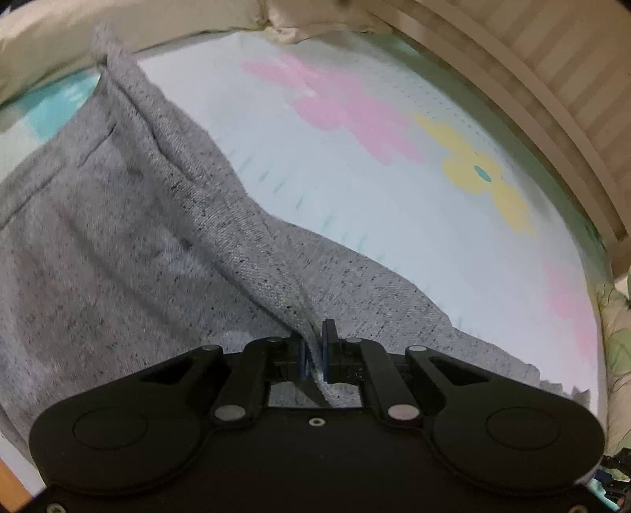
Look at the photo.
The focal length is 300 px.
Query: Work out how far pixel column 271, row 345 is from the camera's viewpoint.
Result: 4.0 inches
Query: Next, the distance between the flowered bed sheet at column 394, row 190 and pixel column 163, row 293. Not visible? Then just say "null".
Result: 10.1 inches
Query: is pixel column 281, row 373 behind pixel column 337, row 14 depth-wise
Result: No
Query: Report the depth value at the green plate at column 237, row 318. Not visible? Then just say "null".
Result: null
